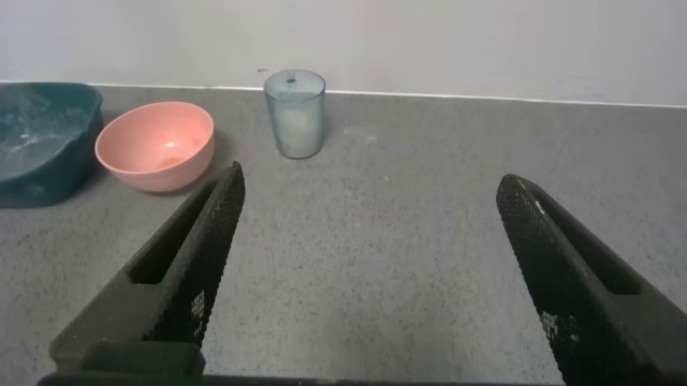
width check, the pink bowl vs 400 millimetres: is it wider
No.
